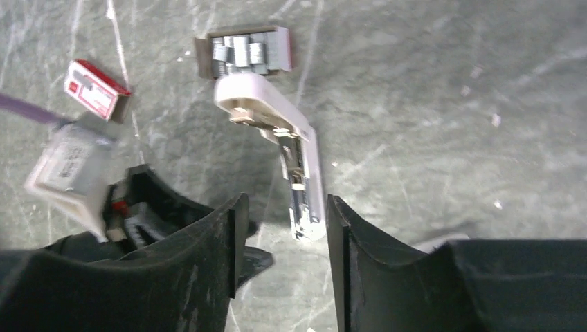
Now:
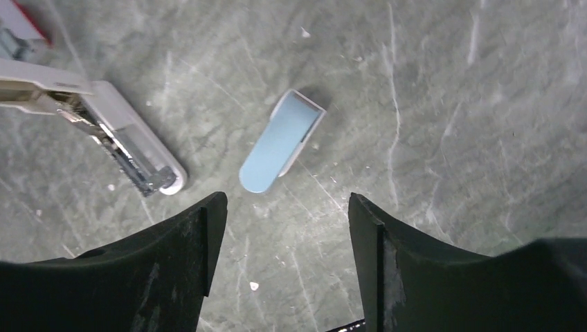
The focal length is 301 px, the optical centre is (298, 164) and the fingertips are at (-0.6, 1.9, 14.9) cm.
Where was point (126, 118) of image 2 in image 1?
[314, 168]
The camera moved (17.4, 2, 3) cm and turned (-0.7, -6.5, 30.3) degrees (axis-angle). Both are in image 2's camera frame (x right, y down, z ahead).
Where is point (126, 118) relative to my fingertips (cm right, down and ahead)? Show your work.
Match in image 1: (314, 168)
Lens distortion: small
With the camera's turn undone = (314, 168) rotated by (0.7, 6.5, -30.3) degrees = (346, 147)
Disparity in x = 346 - 126 = 220 px
Pixels from centre = 346 - 298 = 48 px
Depth = (focal length * move right - pixels from centre * move ahead) / disparity = (301 * 17.4 - 48 * 3) / 220 = (5237.4 - 144) / 220 = 5093.4 / 220 = 23.2 cm
Right of the camera: about -13.4 cm
Down from the camera: about -3.6 cm
From the fingertips = (right, down, depth) - fingertips = (-13.4, -3.6, 23.2) - (-0.6, 1.9, 14.9) = (-12.8, -5.5, 8.3) cm
Between the fingers? no
